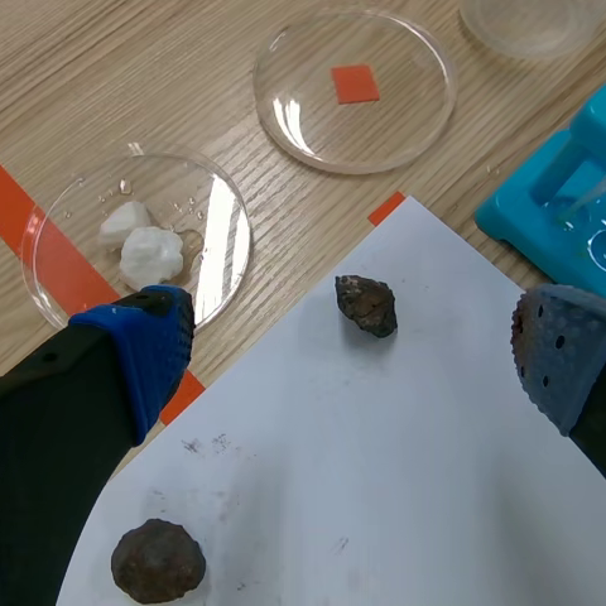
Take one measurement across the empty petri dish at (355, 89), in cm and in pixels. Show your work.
Physical span ≈ 9.4 cm
Opposite edges: (254, 91), (455, 91)
Span in the image = 455 - 254 = 201 px
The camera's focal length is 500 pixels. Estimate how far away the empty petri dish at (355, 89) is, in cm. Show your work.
Depth = focal length · physical span / span in the image = 500 · 9.4 / 201 = 23.4 cm
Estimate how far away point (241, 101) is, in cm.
23.0
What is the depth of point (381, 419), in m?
0.185
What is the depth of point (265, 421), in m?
0.185
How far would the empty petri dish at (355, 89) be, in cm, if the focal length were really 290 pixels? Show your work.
Depth = focal length · physical span / span in the image = 290 · 9.4 / 201 = 13.6 cm
